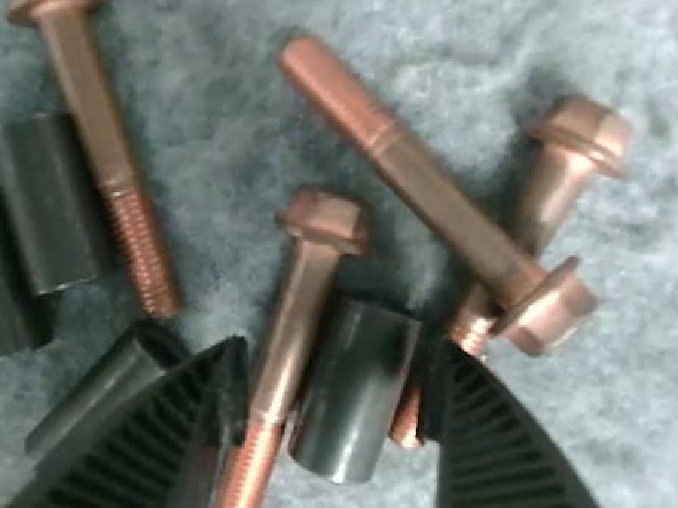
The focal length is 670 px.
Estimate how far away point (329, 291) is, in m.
0.132
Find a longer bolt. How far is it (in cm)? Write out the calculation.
Pixel: (543, 303)
Endpoints: (356, 77), (571, 332)
Size in pixels = sqrt((571 - 356)^2 + (332 - 77)^2) = 334 px
Real size ≈ 6.1 cm
Depth = focal length * real size / size in pixels = 670 * 6.1 / 334 = 12.2 cm
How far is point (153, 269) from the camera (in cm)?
13.7
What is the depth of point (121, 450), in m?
0.094
